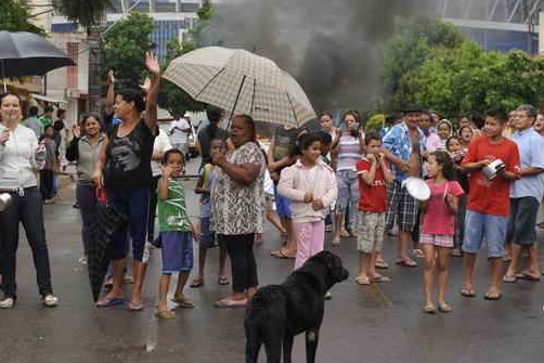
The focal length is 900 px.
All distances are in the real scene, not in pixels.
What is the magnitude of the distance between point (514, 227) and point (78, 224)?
6137 millimetres

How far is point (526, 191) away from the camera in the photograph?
782 centimetres

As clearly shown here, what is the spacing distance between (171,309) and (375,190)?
2048mm

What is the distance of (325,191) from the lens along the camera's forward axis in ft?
22.6

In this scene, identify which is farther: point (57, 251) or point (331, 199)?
point (57, 251)

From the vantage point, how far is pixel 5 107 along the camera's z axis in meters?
6.51

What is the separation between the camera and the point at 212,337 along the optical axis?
19.5 ft

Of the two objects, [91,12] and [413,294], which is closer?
[413,294]

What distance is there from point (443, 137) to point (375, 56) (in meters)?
19.6

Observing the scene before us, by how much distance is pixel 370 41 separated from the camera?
30446mm

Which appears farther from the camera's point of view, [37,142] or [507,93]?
[507,93]

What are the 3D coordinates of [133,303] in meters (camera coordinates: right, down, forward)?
(-1.01, 0.89, 6.67)

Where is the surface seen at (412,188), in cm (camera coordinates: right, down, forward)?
(102, 5, 656)

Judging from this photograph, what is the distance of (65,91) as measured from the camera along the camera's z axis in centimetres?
4870

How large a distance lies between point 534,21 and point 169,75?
248ft

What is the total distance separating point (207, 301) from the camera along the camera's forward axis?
23.3ft

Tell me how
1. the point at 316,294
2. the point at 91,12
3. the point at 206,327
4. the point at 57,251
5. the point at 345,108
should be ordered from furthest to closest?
the point at 345,108 → the point at 91,12 → the point at 57,251 → the point at 206,327 → the point at 316,294

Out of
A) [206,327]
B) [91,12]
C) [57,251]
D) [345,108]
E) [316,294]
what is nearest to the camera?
[316,294]

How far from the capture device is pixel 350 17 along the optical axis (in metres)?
29.4

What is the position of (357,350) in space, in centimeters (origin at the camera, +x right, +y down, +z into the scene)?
(53, 105, 571)

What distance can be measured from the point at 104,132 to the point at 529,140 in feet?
12.4

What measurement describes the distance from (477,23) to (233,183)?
71690 millimetres

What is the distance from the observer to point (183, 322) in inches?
250
